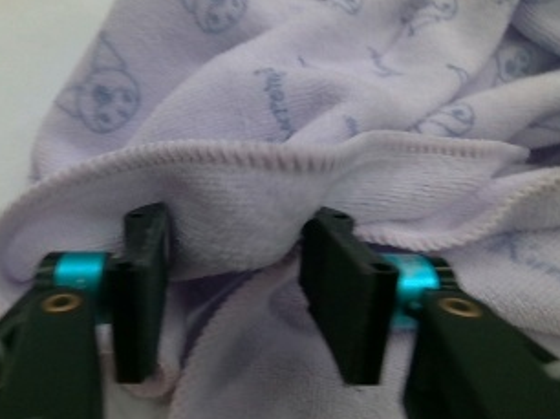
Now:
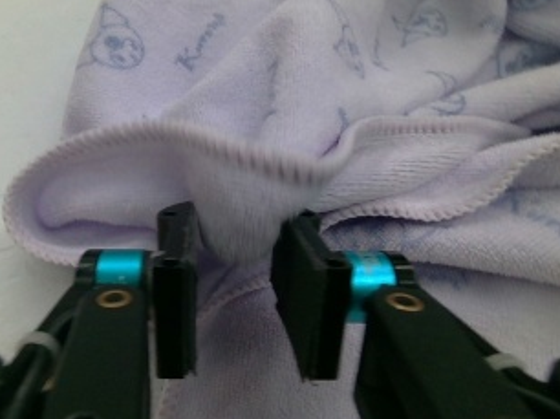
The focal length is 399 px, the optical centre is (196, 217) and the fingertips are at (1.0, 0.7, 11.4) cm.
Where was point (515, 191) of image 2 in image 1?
[510, 234]
